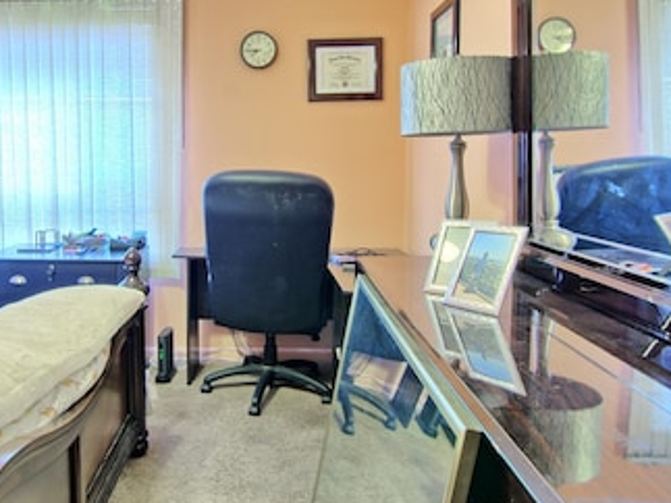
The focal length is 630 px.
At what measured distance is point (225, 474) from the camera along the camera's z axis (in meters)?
2.44

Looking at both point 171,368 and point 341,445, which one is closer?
point 341,445

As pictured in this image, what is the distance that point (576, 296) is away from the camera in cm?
167

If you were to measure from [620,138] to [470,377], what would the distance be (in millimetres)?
738

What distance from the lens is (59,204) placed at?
3525 millimetres

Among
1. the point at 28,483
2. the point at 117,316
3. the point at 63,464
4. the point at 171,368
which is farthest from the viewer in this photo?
the point at 171,368

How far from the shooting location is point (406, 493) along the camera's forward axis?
125 cm

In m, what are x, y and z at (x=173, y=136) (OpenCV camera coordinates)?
(-0.95, -0.67, 3.55)

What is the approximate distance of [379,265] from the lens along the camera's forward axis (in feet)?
7.14

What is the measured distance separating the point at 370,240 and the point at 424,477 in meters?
2.82

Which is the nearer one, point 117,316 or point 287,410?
point 117,316

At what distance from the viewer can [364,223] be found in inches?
152

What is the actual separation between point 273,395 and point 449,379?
2340 mm

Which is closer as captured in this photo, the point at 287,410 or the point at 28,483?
the point at 28,483

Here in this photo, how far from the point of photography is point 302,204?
2784 mm

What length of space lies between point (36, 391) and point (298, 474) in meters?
1.35

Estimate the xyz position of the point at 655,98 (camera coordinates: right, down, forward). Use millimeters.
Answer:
(623, -307, 1327)

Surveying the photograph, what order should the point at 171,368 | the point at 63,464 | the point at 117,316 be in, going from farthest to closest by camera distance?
the point at 171,368 → the point at 117,316 → the point at 63,464

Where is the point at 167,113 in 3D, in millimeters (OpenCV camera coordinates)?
(-989, -807, 3535)

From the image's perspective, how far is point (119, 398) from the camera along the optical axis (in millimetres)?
2232

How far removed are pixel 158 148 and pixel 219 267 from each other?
1037 mm

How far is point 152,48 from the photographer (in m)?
3.49

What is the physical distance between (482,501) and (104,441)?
1496 millimetres
